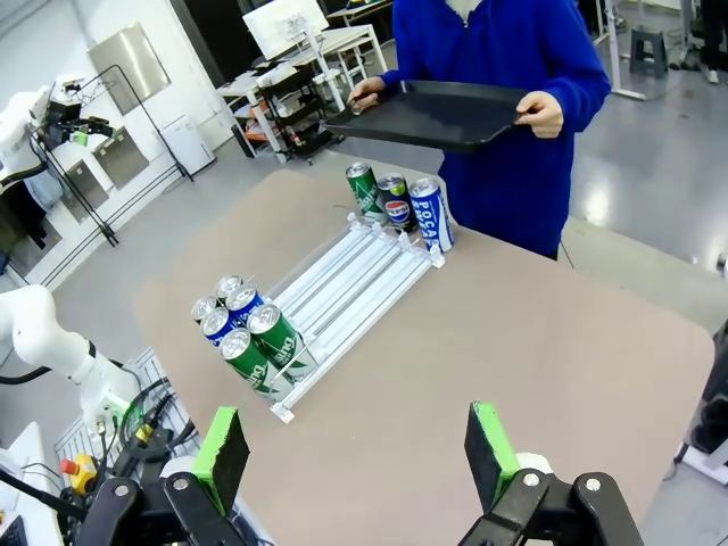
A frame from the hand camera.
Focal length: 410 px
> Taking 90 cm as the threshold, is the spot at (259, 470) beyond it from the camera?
No.
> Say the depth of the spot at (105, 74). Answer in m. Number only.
3.144
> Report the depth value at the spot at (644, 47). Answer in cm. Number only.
282.3
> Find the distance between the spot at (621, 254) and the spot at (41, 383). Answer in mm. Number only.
3974
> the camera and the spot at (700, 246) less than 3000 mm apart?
Yes.
